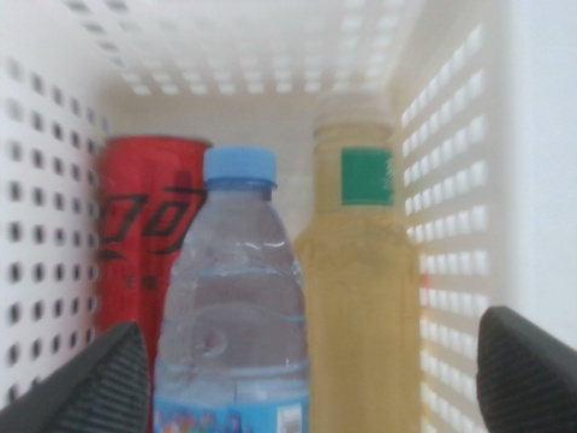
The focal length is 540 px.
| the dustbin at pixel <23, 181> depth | 22 cm |
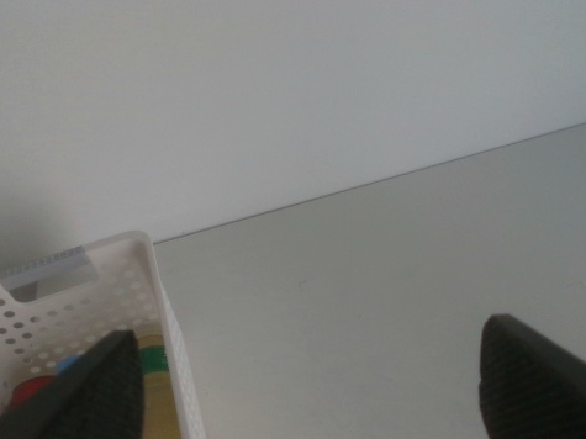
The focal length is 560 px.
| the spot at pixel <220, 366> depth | 54 cm |
